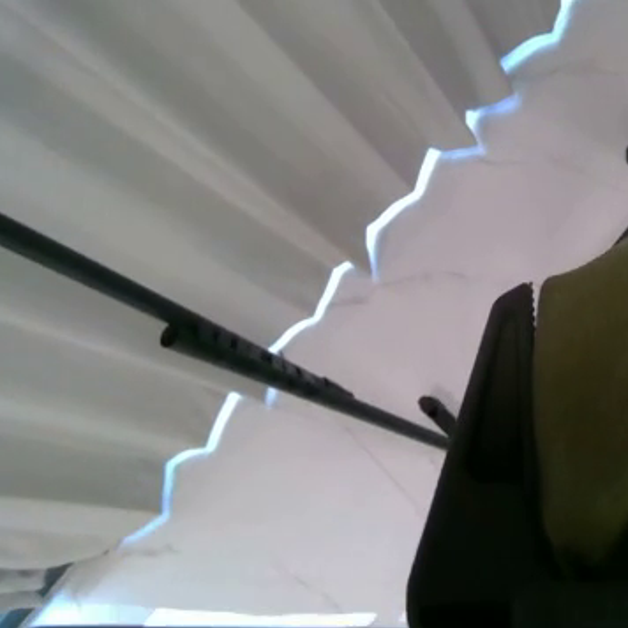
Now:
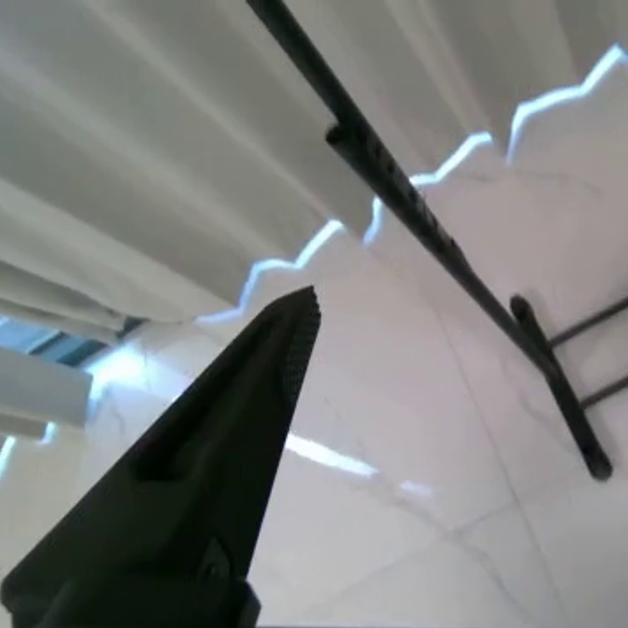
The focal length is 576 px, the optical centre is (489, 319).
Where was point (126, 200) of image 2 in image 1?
[7, 453]
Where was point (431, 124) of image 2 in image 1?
[291, 271]
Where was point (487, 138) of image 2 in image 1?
[349, 266]
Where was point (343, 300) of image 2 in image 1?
[262, 463]
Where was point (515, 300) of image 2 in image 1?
[424, 401]
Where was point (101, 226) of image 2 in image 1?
out of view
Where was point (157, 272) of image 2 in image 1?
[65, 511]
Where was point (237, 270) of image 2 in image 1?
[150, 476]
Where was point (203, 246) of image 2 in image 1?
[106, 466]
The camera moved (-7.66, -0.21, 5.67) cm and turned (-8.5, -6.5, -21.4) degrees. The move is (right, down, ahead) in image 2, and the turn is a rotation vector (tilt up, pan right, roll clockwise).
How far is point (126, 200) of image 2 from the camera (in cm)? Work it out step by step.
In image 1: (7, 453)
Lens distortion: too large to triangulate
Depth ≈ 116.3 cm
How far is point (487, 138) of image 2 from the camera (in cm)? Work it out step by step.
In image 1: (349, 266)
Lens distortion: small
With the camera's turn undone = (349, 266) rotated by (8.5, 6.5, 21.4) degrees = (457, 145)
Shift in x = 457 − 487 = -30 px
Pixels from centre = 457 − 489 = -32 px
Depth = (focal length × move right − pixels from centre × move ahead) ÷ shift = (576 × (-7.66) − (-32) × 5.67) ÷ (-30) = (-4412.16 − (-181.44)) ÷ (-30) = -4230.72 ÷ (-30) = 141.0 cm
